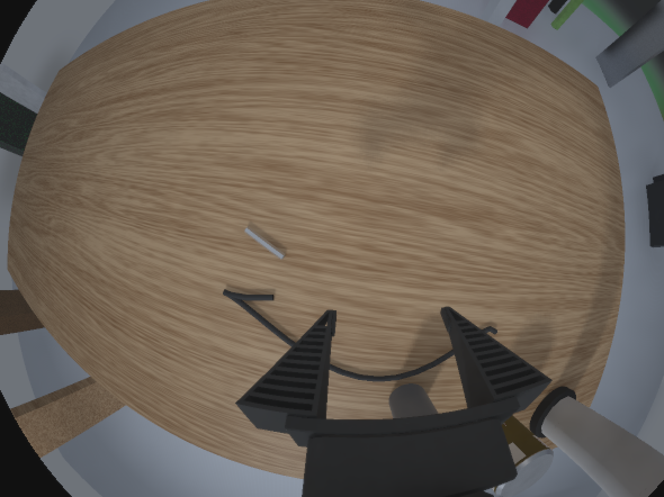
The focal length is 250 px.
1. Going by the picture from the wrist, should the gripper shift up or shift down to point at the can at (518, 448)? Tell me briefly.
Down, as the camera sees it.
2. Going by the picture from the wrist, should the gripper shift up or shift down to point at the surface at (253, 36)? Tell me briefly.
Up, as the camera sees it.
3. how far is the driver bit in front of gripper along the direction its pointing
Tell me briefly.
Estimated 10.0 cm.
